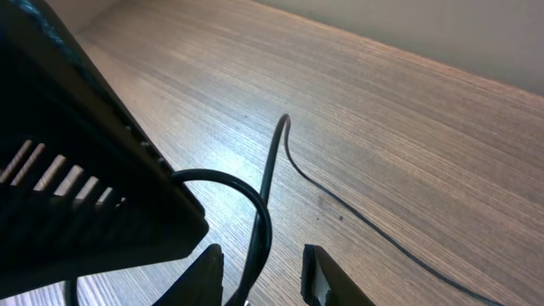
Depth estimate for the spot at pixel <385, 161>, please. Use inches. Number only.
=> 14.4
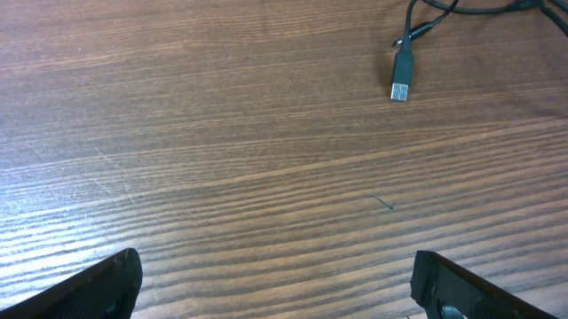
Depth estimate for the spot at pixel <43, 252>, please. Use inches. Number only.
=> 7.0
